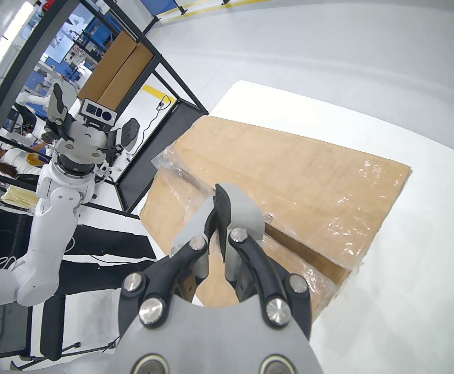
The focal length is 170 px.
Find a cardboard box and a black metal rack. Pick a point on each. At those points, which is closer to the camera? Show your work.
Cardboard box: at (123, 46), depth ~ 62.1 cm
Black metal rack: at (134, 181), depth ~ 102.8 cm
Depths: 62.1 < 102.8
Closer: cardboard box
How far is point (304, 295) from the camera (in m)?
0.062
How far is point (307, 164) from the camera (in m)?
0.197
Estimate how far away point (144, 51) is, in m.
0.662
